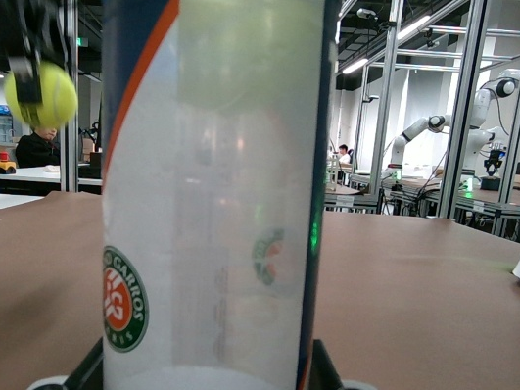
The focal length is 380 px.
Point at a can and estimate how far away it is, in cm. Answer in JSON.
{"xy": [217, 69], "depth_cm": 8.7}
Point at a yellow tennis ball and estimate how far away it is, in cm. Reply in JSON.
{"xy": [61, 85], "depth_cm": 31.6}
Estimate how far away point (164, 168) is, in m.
0.093
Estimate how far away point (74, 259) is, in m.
0.533
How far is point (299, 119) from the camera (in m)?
0.096
